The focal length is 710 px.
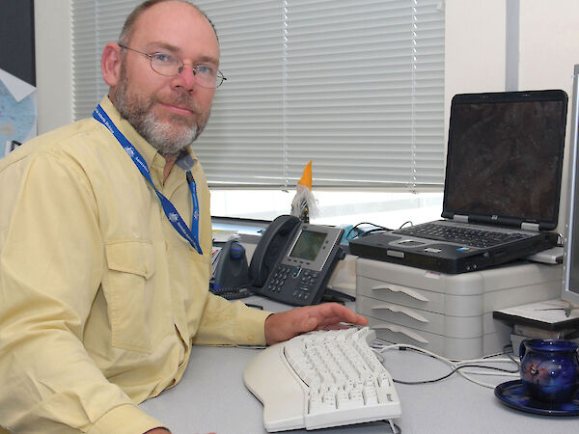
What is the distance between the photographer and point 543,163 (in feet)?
4.98

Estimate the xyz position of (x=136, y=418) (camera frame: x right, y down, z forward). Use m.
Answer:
(-0.20, 0.27, 0.95)

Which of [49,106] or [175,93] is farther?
[49,106]

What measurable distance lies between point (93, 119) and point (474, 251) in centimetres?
76

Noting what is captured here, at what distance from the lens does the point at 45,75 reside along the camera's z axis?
309cm

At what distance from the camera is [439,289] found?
53.6 inches

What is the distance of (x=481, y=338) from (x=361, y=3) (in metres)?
1.21

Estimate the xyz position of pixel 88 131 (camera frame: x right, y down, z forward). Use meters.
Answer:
(-0.35, -0.15, 1.25)

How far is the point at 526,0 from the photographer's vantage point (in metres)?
1.71

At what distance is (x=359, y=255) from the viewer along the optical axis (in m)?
1.57

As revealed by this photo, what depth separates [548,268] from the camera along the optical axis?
57.9 inches

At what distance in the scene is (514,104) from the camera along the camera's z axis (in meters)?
1.57

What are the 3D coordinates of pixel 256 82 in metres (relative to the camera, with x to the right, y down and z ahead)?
(-0.11, -0.46, 2.45)

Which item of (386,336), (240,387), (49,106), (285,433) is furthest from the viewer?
(49,106)

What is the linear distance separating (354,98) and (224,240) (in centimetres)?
60

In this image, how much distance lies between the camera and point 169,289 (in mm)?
1282

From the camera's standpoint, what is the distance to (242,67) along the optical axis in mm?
2477

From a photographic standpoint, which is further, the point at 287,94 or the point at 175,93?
the point at 287,94

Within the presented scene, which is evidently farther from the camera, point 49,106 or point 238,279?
point 49,106

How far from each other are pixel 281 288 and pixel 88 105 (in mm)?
1555

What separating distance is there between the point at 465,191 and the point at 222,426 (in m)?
0.87

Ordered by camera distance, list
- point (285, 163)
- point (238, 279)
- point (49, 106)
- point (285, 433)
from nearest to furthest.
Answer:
point (285, 433)
point (238, 279)
point (285, 163)
point (49, 106)

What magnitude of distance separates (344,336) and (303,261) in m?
0.56
